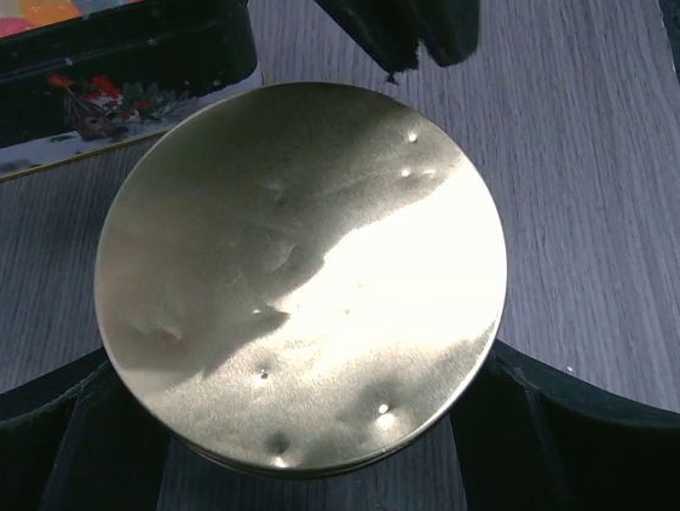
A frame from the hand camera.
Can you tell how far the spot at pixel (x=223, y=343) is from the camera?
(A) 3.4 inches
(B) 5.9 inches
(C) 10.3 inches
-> A
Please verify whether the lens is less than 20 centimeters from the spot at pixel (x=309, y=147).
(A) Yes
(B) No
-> A
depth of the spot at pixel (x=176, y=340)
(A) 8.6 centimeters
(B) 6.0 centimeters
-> A
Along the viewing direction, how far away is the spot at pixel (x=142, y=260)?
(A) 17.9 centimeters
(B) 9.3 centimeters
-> B
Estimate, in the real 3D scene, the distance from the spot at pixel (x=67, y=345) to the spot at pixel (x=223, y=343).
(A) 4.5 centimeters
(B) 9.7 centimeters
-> B
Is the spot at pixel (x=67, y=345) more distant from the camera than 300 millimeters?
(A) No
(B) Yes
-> A
